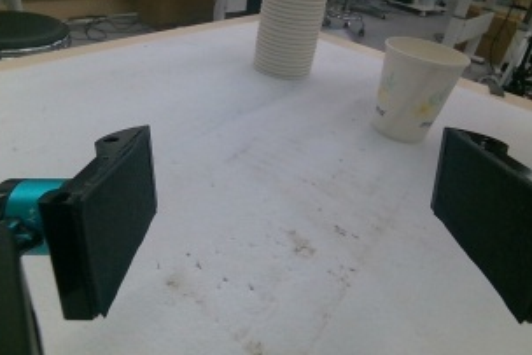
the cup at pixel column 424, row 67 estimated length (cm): 10
